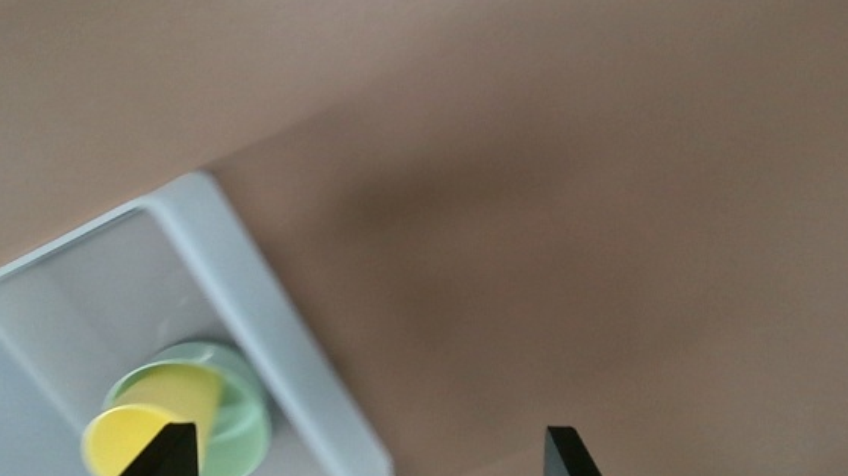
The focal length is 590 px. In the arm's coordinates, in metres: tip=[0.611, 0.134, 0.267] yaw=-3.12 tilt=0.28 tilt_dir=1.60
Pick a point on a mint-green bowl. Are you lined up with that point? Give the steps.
Mint-green bowl: pixel (237, 432)
Where the gripper would land: (394, 159)
Offset right in the image ≈ -0.119 m
Offset up in the image ≈ -0.186 m
Image right, in the arm's axes = (cos(yaw), sin(yaw)) = (cos(-3.12), sin(-3.12)) = (-1.000, -0.022)
Image up, in the arm's axes = (-sin(yaw), cos(yaw)) = (0.022, -1.000)
Move = offset right × image right + offset up × image up = -0.119 × (-1.000, -0.022) + (-0.186) × (0.022, -1.000) = (0.115, 0.189) m
Target = tip + move = (0.611, 0.134) + (0.115, 0.189) = (0.726, 0.323) m
Distance to move = √(0.115² + 0.189²) = 0.221 m
Lined up (within 0.02 m)? 0.221 ≥ 0.02, so no
